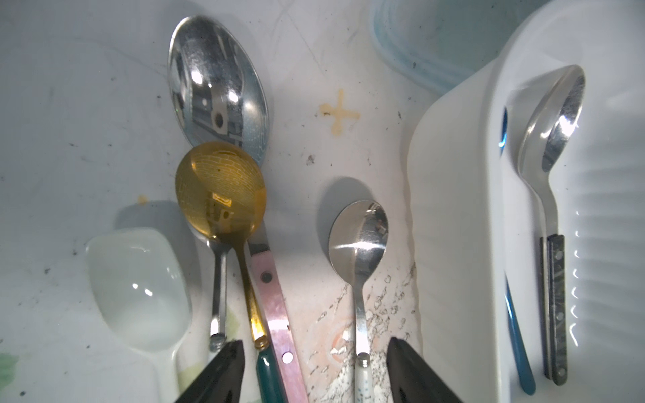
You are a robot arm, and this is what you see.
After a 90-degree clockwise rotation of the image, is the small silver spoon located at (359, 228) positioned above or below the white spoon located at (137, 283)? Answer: below
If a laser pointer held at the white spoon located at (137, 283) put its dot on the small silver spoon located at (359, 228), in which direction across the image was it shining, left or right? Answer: right
